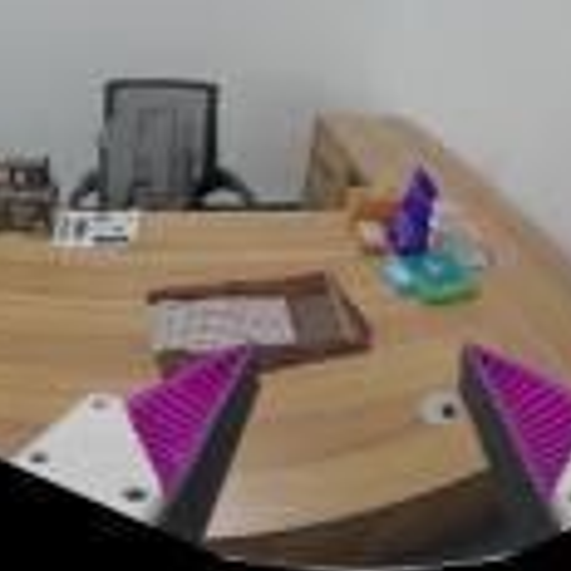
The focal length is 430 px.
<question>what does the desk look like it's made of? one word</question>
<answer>wood</answer>
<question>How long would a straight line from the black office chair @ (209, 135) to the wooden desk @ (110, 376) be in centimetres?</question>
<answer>102.5 centimeters</answer>
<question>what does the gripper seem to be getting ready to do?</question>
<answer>handle the brown patterned cloth</answer>
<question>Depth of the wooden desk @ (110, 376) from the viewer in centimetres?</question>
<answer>62.0 centimeters</answer>
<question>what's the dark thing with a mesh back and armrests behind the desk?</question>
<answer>an office chair</answer>
